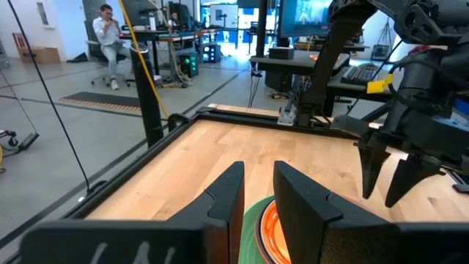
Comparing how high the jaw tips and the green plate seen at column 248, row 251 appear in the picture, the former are higher.
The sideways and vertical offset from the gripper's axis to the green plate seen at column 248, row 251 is 0.5 centimetres to the right and 20.8 centimetres down.
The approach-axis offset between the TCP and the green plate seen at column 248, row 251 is 15.4 centimetres.
